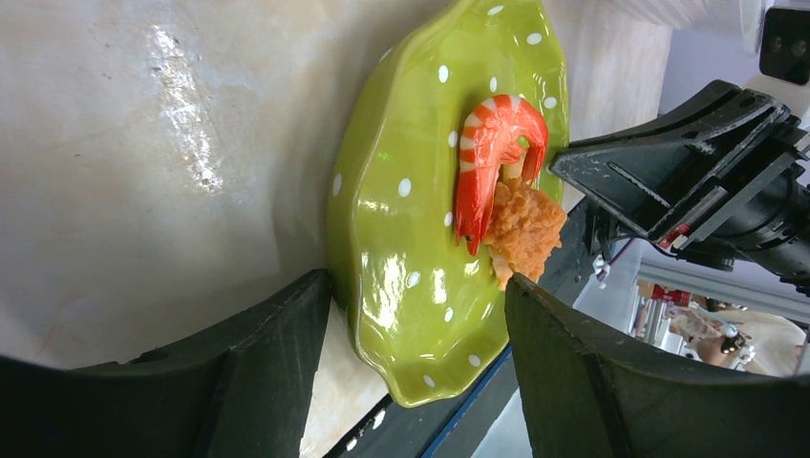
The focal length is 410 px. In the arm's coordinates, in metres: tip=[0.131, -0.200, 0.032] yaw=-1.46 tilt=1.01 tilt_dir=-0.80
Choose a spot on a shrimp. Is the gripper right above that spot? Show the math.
Shrimp: at (504, 119)
Spot straight below the gripper: (375, 269)
Gap right in the image ≈ 0.068 m
Gap up in the image ≈ 0.054 m
Image right, in the arm's axes = (cos(yaw), sin(yaw)) = (cos(-1.46), sin(-1.46)) = (0.111, -0.994)
Image up, in the arm's axes = (-sin(yaw), cos(yaw)) = (0.994, 0.111)
Move = gap right * image right + gap up * image up = 0.068 * (0.111, -0.994) + 0.054 * (0.994, 0.111) = (0.061, -0.062) m
Goal = tip + move = (0.131, -0.200) + (0.061, -0.062) = (0.192, -0.262) m
Distance to move = sqrt(0.061^2 + (-0.062)^2) = 0.087 m
Lined up (within 0.02 m)? 0.087 >= 0.02, so no
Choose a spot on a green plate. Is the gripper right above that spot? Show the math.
Green plate: at (420, 298)
Spot straight below the gripper: (375, 269)
Gap right in the image ≈ 0.028 m
Gap up in the image ≈ -0.023 m
Image right, in the arm's axes = (cos(yaw), sin(yaw)) = (cos(-1.46), sin(-1.46)) = (0.111, -0.994)
Image up, in the arm's axes = (-sin(yaw), cos(yaw)) = (0.994, 0.111)
Move = gap right * image right + gap up * image up = 0.028 * (0.111, -0.994) + (-0.023) * (0.994, 0.111) = (-0.020, -0.030) m
Goal = tip + move = (0.131, -0.200) + (-0.020, -0.030) = (0.111, -0.230) m
Distance to move = sqrt((-0.020)^2 + (-0.030)^2) = 0.036 m
Lined up (within 0.02 m)? 0.036 >= 0.02, so no
